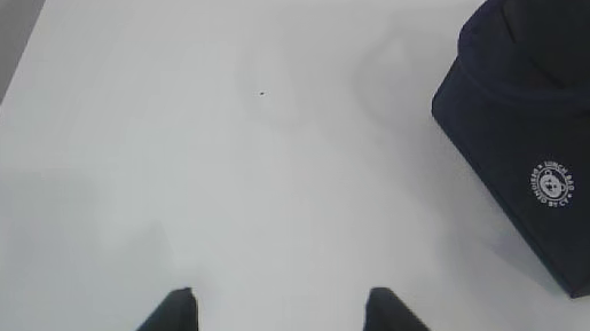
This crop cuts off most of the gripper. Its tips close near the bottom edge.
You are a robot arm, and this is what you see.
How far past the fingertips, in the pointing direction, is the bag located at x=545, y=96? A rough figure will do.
24 cm.

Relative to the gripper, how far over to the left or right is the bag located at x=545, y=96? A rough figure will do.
Right: 16 cm.

